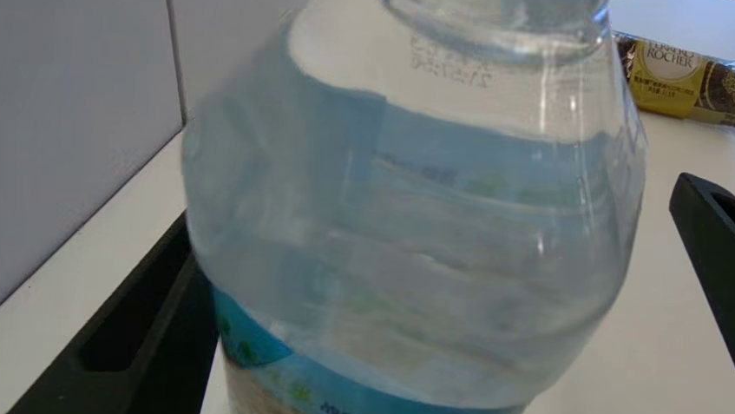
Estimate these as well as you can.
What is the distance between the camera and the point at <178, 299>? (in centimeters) 8.7
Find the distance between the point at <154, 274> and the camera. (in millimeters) 93
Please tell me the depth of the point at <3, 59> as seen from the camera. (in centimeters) 16.7
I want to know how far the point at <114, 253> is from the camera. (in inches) 8.7
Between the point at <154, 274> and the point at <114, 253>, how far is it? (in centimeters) 14.2
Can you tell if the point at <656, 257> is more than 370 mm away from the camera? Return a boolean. false
